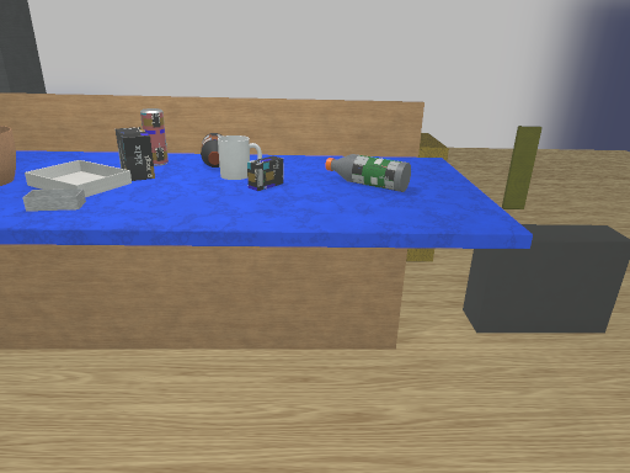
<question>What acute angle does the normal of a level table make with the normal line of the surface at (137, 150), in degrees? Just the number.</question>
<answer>90</answer>
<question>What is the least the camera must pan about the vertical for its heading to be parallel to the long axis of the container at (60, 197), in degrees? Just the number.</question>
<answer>80</answer>
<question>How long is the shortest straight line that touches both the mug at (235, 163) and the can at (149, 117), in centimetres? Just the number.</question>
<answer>17</answer>
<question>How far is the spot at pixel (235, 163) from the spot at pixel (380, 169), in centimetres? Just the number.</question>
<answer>33</answer>
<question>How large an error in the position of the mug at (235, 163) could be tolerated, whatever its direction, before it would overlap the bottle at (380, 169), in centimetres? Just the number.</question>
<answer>15</answer>
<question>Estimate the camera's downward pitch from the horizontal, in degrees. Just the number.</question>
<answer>24</answer>
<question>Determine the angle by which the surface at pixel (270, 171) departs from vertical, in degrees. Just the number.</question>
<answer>0</answer>
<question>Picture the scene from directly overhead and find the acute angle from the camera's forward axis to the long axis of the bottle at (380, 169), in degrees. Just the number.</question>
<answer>59</answer>
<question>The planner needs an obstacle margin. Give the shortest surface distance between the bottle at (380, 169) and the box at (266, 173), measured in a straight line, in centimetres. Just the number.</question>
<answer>11</answer>
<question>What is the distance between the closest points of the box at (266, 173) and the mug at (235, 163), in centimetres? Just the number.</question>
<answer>5</answer>
